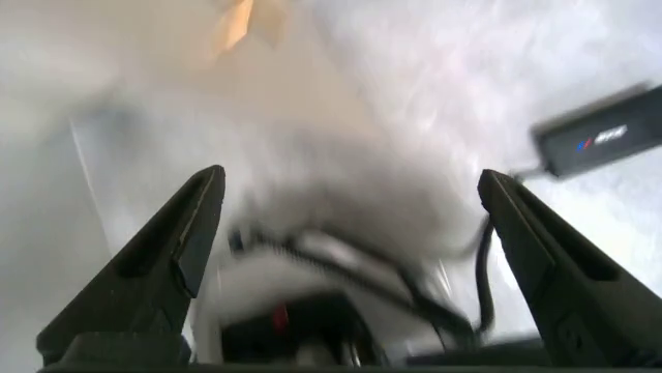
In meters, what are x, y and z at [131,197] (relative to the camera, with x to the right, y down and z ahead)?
(-0.586, 0.035, 0.994)

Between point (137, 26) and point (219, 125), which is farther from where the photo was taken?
point (219, 125)

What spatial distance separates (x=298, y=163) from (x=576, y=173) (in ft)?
1.87

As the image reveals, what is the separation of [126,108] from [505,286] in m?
1.09

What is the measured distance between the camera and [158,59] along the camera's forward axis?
771 millimetres

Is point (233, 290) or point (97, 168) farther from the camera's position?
point (97, 168)

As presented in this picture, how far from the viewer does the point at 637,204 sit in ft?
2.00

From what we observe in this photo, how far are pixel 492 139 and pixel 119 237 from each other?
104.3 cm

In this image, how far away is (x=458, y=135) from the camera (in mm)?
697

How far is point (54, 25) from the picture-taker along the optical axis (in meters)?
0.57

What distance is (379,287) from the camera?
0.55 m

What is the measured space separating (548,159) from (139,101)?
3.403 feet

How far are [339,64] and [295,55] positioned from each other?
11.8cm

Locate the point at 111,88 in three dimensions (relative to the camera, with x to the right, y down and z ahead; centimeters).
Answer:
(-52.8, -23.3, 80.9)

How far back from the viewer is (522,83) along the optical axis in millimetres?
675

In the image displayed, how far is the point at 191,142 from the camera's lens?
3.024ft

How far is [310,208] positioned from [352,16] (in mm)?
452

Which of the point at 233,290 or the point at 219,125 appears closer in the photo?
the point at 233,290

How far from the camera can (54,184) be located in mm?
933

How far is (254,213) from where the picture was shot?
2.804 feet

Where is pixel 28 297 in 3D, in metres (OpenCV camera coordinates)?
(-0.729, 0.272, 0.811)
